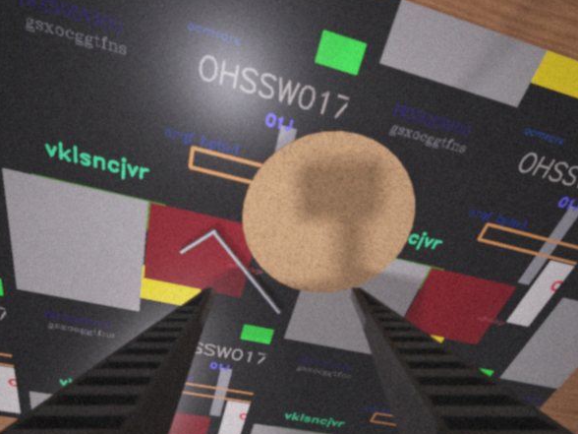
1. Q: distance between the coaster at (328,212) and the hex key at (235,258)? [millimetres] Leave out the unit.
65
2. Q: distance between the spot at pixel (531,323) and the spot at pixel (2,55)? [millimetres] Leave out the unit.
362
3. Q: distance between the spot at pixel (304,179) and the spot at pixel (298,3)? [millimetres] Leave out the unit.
82
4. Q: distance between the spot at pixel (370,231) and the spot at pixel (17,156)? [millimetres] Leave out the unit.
203
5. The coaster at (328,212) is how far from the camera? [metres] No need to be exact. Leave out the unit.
0.14
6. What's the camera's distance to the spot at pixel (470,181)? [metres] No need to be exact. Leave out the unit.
0.14
